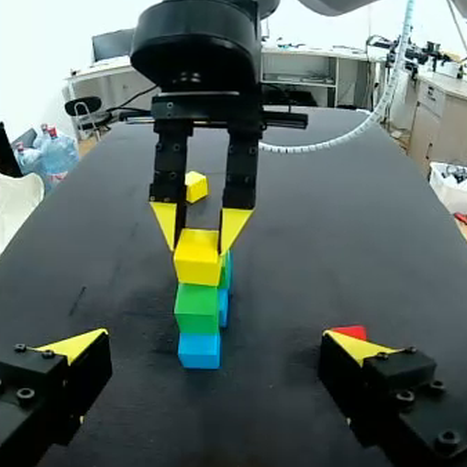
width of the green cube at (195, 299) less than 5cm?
Yes
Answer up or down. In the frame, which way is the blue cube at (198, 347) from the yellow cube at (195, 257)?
down
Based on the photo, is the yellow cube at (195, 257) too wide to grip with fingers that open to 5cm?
No
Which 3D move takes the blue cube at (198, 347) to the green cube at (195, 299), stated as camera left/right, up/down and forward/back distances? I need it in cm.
0.2 to the left, 3.8 up and 0.4 forward
